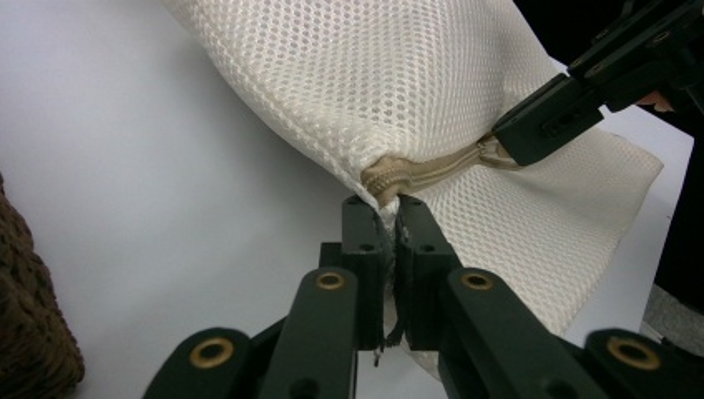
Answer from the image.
Report the point-to-point distance between point <658, 117> and the tan zipper at <432, 168>. Use millimeters. Answer in JSON. Answer: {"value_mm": 446}
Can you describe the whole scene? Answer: A black gripper in the foreground pinches a white mesh bag at one end of its tan zipper, while another black gripper reaches in from the right and holds the zipper farther along. The bag is over a plain white surface, and part of a brown, woven-looking object shows at the left edge. Dark areas are visible beyond the surface on the right.
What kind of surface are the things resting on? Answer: They are on a smooth, plain white surface.
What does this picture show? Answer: Two black grippers are holding a white mesh bag along its tan zipper.
Which one is closer to the lens, point <450, 85> or point <87, 298>, in this image? Answer in JSON. Answer: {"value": "point <87, 298>"}
Guess how far the tan zipper at <432, 168> is from the lens. Use millimeters. Answer in JSON. Answer: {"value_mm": 147}
